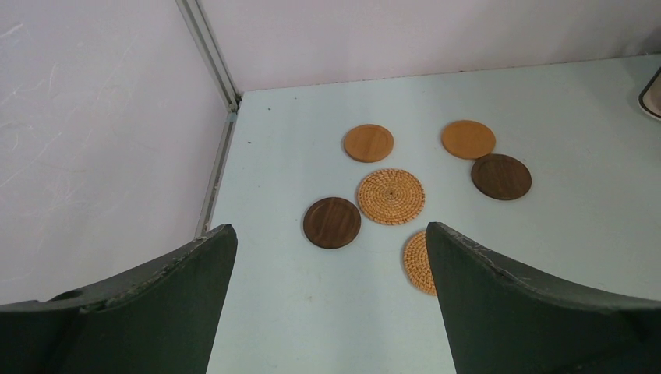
| camera-to-dark brown wooden coaster at (331,221) distance | 518 mm. |
| the dark brown wooden coaster at (331,221) real width | 88 mm. |
